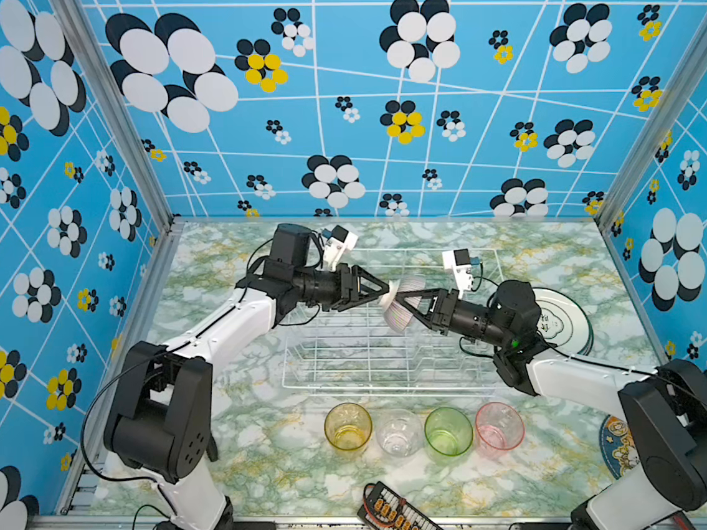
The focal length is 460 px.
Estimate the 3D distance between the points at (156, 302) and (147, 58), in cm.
53.2
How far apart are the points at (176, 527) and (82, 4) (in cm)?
90.9
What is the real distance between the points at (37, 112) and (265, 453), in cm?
71.6
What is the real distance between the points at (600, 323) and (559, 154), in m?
0.414
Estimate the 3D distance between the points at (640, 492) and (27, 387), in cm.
90.6
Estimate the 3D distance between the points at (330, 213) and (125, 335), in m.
0.587
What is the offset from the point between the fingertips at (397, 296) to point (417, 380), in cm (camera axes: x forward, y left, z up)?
10.7, -4.9, -17.5
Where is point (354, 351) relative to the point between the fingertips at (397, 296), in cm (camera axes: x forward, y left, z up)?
18.1, 7.5, -13.3
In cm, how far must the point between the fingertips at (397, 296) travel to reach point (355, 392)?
24.9
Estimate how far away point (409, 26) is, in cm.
88.6
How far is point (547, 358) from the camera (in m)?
0.649
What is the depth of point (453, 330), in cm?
76.1
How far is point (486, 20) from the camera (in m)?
0.876
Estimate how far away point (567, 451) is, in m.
0.847
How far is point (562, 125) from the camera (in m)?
1.051
